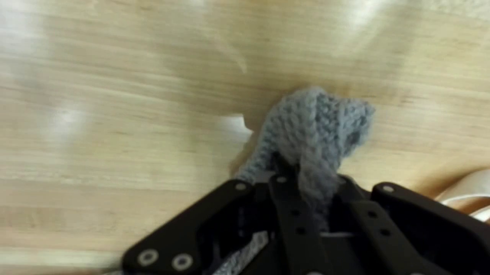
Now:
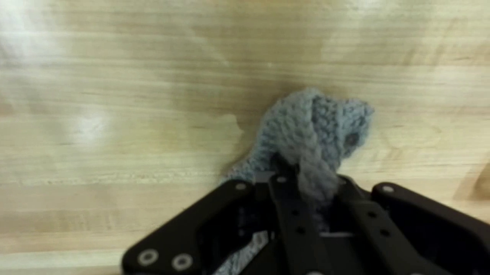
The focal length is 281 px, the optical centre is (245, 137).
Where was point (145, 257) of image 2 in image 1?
on the gripper
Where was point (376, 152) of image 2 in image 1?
hidden
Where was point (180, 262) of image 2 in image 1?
on the gripper
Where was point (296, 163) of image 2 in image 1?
on the gripper
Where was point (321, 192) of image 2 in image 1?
on the gripper
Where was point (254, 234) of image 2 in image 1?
on the gripper
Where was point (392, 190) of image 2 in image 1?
on the gripper
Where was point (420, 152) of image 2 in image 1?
hidden
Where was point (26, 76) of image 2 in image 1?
out of view
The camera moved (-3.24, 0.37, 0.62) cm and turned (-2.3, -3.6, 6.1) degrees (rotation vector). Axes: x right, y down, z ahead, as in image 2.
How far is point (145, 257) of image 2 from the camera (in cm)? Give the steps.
In image 1: it moves with the camera, so can't triangulate
Depth: about 8.0 cm
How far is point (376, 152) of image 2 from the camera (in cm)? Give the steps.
In image 1: hidden, so can't triangulate
Depth: about 17.3 cm
